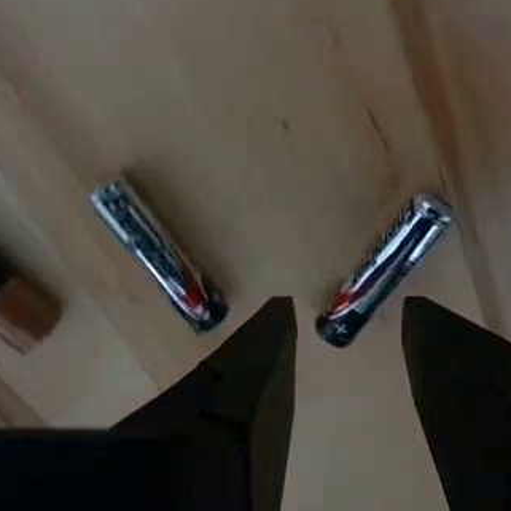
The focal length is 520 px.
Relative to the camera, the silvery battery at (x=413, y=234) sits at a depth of 0.112 metres.
